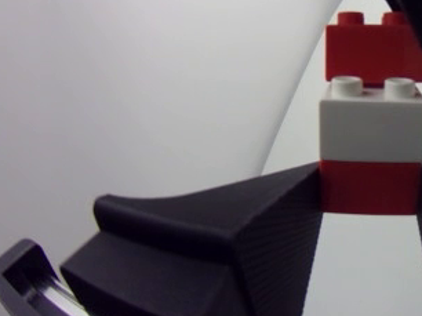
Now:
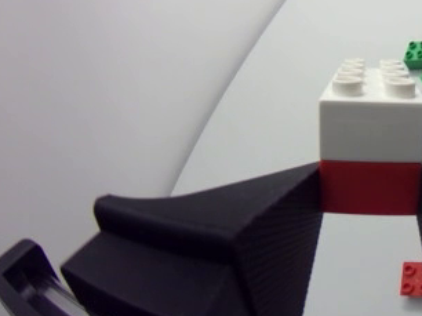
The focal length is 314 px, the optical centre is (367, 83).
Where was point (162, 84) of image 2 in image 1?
[197, 172]
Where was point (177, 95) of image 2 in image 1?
[215, 180]
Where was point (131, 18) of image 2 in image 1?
[154, 116]
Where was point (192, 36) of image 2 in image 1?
[218, 121]
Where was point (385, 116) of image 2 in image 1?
moved
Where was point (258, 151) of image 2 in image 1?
hidden
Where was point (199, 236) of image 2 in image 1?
on the gripper
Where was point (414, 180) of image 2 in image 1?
on the gripper
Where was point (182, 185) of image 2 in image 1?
hidden
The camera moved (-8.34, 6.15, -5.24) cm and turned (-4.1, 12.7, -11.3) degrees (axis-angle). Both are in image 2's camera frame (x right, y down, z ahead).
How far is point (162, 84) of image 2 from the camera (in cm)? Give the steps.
Same point in image 1: (197, 172)
Lens distortion: too large to triangulate
Depth by eye ≈ 53.7 cm
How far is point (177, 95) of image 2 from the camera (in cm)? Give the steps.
Same point in image 1: (215, 180)
Lens distortion: too large to triangulate
Depth by eye ≈ 56.6 cm
